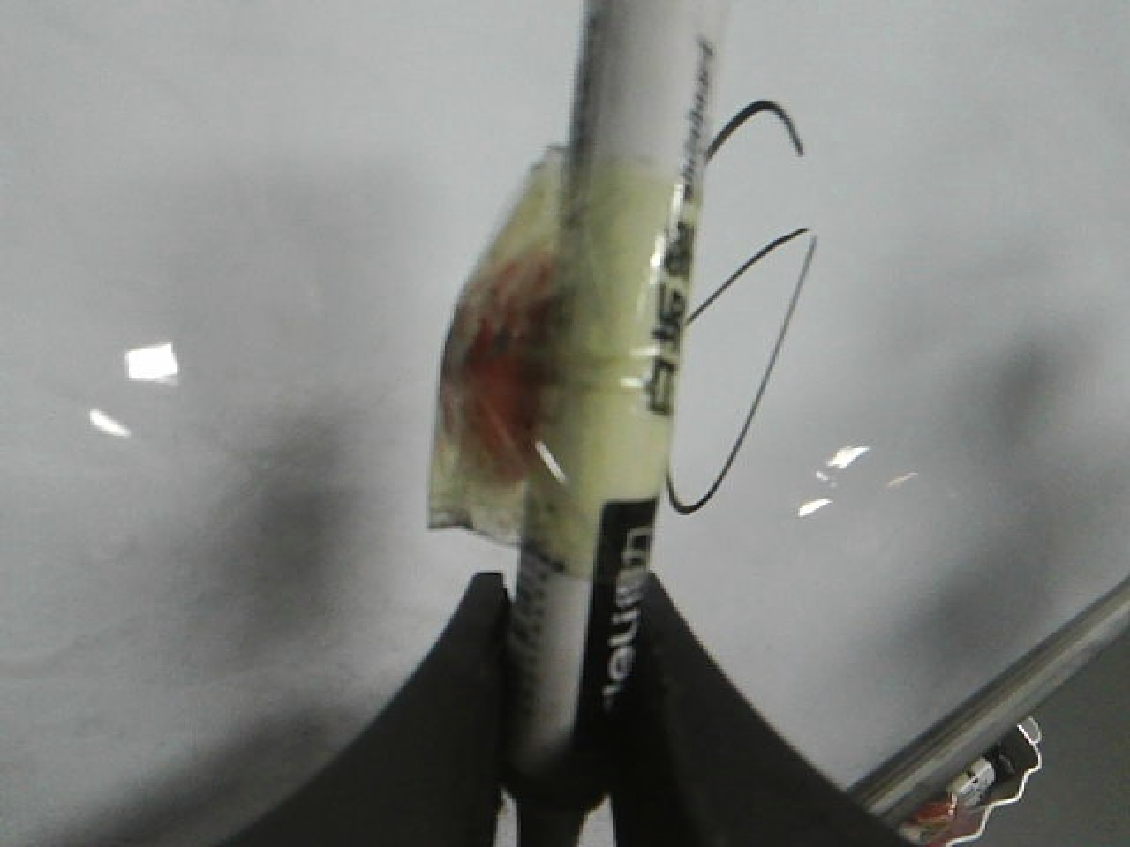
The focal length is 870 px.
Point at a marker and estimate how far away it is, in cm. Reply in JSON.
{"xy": [648, 52], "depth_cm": 6.8}
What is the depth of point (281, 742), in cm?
14.5
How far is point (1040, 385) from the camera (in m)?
0.308
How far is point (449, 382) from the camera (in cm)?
8.8
